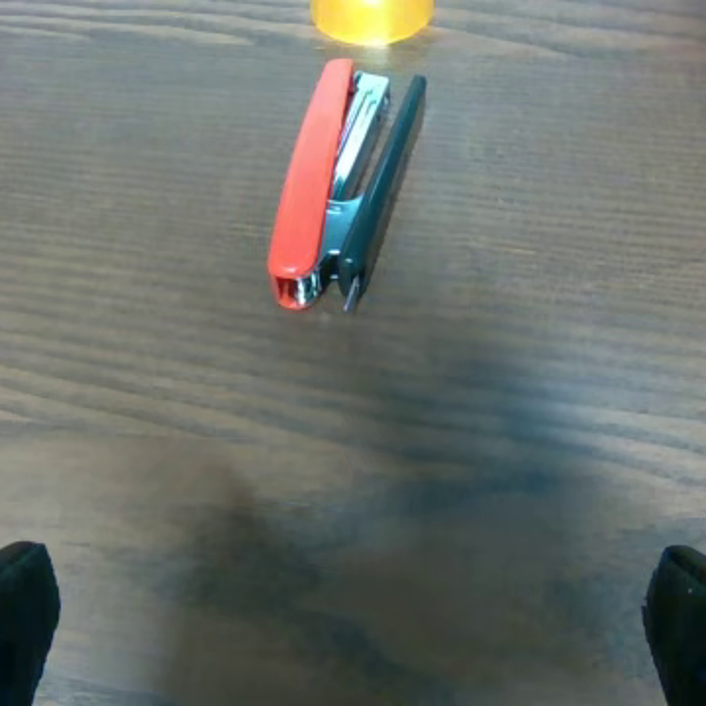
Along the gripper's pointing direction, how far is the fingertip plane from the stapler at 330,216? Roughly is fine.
13 cm

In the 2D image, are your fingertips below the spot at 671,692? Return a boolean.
False

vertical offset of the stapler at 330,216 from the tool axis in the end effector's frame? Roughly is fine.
2 cm up

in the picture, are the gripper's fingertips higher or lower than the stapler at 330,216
Lower

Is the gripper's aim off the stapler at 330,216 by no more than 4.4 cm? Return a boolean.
True

